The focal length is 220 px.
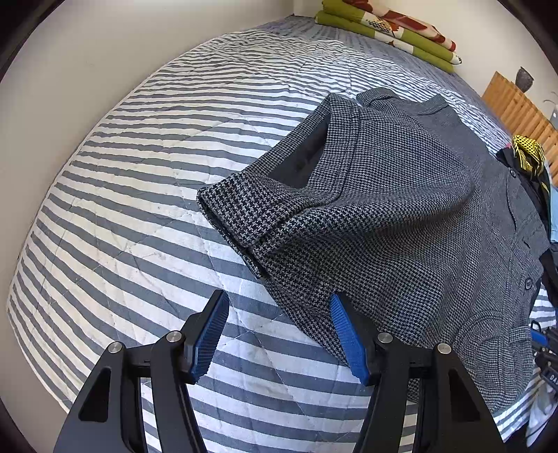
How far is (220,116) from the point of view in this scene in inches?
9.74

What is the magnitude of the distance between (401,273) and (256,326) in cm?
11.1

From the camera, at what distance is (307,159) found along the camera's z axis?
20.6 cm

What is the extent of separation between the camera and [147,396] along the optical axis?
0.113m

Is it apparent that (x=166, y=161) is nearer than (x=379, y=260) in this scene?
No

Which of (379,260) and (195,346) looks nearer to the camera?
(195,346)

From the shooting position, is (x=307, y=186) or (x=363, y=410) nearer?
(x=363, y=410)

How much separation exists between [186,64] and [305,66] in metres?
0.284

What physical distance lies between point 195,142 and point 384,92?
0.926ft

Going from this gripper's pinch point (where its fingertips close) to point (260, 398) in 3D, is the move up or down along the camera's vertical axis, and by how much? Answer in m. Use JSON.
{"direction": "down", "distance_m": 0.081}

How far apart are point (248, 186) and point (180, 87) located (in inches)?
13.97

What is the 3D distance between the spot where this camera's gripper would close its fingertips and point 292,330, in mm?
39

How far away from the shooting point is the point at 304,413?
0.389 feet

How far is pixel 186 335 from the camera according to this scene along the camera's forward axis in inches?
2.92

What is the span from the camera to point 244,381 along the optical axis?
129 mm

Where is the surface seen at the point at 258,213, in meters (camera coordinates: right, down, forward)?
(-0.010, -0.012, 0.106)

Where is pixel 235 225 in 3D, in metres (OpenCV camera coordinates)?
(-0.022, -0.006, 0.108)

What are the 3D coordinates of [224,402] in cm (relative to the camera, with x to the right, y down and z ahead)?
(-3.9, 12.1, 12.0)

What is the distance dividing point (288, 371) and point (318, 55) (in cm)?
61.8

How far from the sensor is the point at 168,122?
245 millimetres

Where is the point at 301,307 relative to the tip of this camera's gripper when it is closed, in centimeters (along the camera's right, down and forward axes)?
(1.6, 1.2, 0.9)

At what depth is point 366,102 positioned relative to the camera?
9.79 inches

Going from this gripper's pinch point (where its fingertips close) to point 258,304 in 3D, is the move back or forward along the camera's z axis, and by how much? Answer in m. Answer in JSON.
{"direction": "forward", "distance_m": 0.024}

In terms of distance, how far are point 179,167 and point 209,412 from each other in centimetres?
23.4

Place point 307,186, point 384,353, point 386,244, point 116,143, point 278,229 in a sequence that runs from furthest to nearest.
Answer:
point 116,143 > point 307,186 > point 386,244 > point 278,229 > point 384,353

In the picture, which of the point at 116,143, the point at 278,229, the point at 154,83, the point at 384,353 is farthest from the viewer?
the point at 154,83

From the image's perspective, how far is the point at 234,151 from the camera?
218 millimetres
